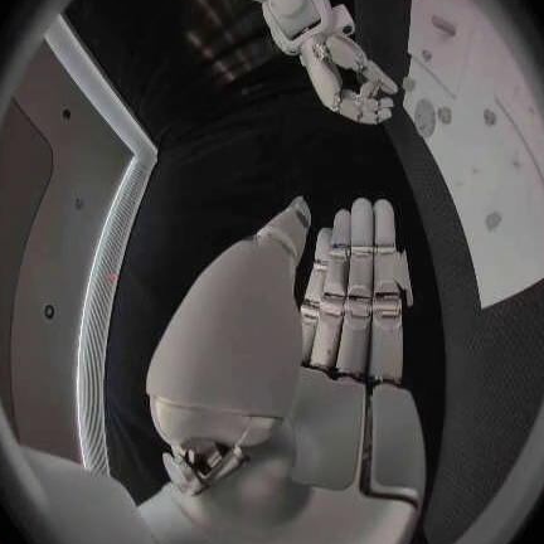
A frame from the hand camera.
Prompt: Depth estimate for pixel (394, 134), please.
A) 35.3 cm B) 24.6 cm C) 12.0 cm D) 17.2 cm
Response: A

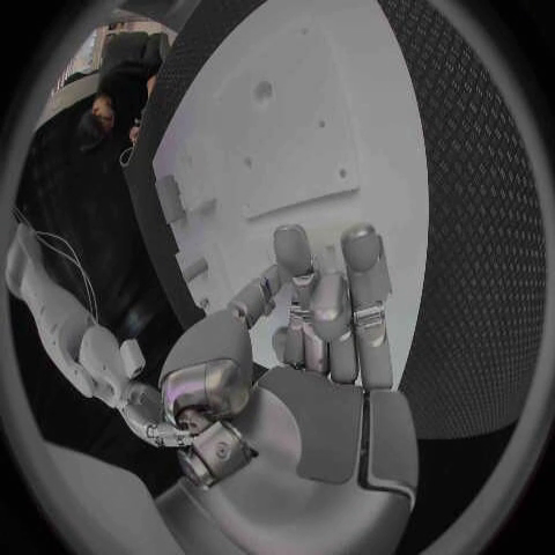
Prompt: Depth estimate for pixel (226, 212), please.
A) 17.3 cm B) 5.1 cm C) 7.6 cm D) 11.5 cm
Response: A

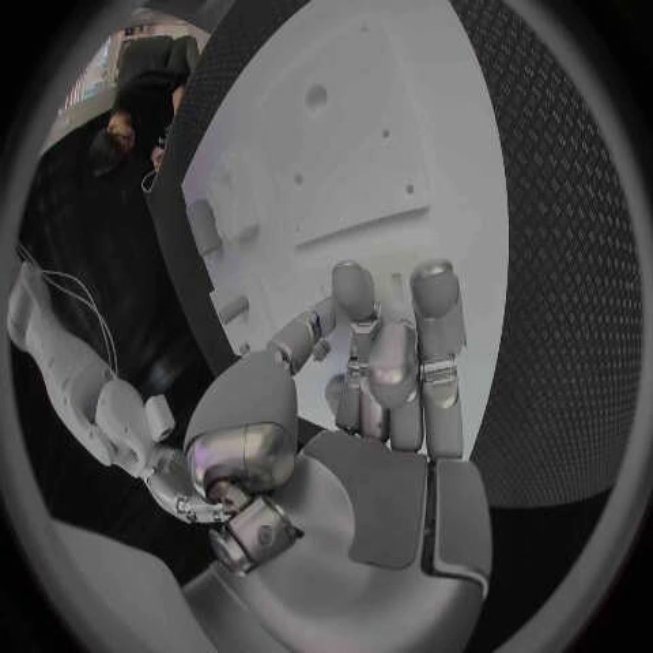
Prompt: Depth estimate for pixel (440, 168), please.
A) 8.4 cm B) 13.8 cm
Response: A

